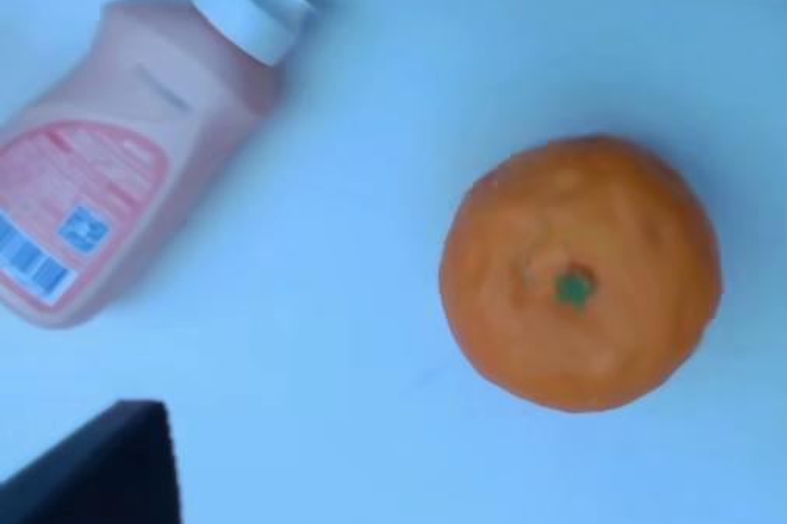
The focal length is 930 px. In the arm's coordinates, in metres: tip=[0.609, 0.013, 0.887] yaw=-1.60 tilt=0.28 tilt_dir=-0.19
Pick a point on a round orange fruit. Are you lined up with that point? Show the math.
Round orange fruit: at (579, 272)
Where the gripper would land: (494, 278)
Gap right in the image ≈ 0.020 m
Gap up in the image ≈ 0.002 m
Image right, in the arm's axes = (cos(yaw), sin(yaw)) = (cos(-1.60), sin(-1.60)) = (-0.029, -1.000)
Image up, in the arm's axes = (-sin(yaw), cos(yaw)) = (1.000, -0.029)
Move = gap right × image right + gap up × image up = 0.020 × (-0.029, -1.000) + 0.002 × (1.000, -0.029) = (0.001, -0.020) m
Target = tip + move = (0.609, 0.013) + (0.001, -0.020) = (0.610, -0.007) m
Distance to move = √(0.001² + (-0.020)²) = 0.02002 m
Lined up (within 0.02 m)? 0.02002 ≥ 0.02, so no
